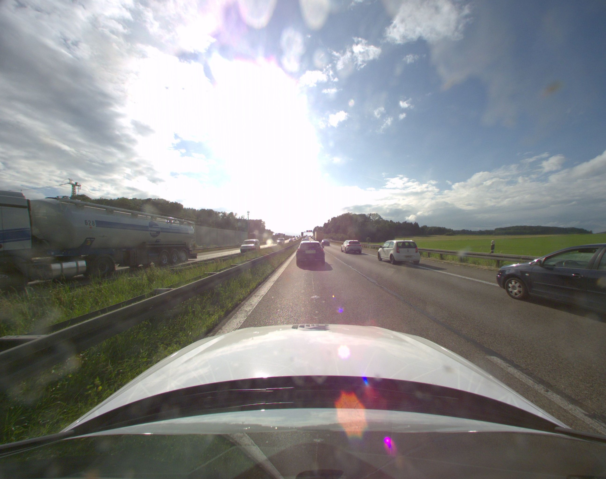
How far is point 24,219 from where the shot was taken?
28.6 feet

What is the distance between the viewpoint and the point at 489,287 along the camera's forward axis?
7031mm

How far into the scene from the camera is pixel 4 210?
8.24 m

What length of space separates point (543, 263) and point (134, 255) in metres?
19.1

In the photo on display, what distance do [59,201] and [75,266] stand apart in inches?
117

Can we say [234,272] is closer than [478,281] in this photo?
Yes

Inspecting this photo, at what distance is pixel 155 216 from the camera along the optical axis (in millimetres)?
16686

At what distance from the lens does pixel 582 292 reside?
4.32m

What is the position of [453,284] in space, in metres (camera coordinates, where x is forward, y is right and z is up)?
(7.44, 4.81, -1.51)

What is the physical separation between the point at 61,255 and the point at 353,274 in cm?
1253

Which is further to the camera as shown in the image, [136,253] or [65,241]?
[136,253]

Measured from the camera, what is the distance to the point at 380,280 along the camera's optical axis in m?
8.34

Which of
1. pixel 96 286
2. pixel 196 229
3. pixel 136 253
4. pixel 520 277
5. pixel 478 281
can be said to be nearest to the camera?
pixel 96 286

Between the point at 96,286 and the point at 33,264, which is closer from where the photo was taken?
the point at 96,286

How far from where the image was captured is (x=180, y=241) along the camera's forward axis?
63.7ft

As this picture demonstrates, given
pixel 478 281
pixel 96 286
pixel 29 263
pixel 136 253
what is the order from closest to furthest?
pixel 96 286 → pixel 478 281 → pixel 29 263 → pixel 136 253

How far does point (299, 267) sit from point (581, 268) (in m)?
10.2

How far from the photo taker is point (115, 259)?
12.6 meters

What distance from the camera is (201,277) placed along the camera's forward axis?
229 inches

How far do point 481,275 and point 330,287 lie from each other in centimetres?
668

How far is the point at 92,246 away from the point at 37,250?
10.0 feet

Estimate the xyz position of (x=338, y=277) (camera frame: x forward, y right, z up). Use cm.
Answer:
(903, 124, -156)

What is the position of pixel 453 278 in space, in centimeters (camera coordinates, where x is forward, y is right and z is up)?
(869, 561, -151)
